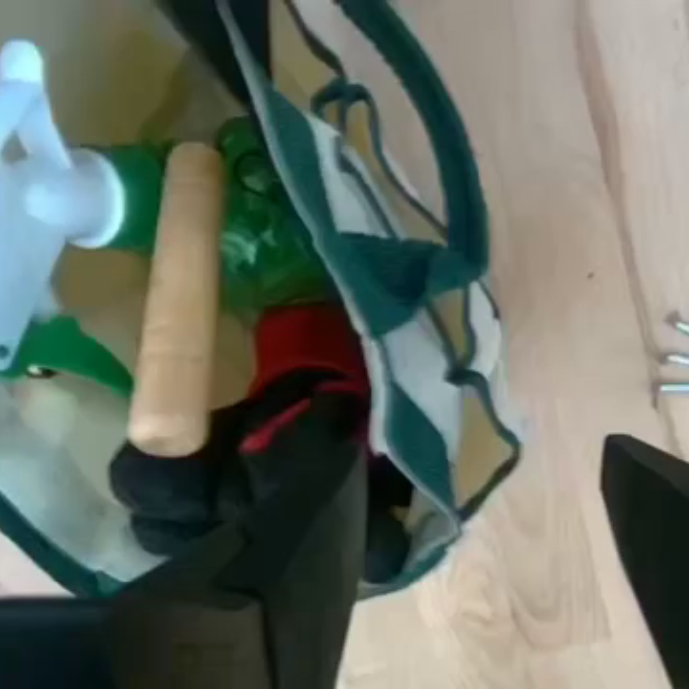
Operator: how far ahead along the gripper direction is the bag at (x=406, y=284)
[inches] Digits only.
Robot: 2
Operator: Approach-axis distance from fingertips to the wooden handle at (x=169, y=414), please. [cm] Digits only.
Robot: 3
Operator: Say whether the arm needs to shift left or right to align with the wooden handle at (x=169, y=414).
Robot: left
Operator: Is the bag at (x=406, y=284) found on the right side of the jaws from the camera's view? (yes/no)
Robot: no
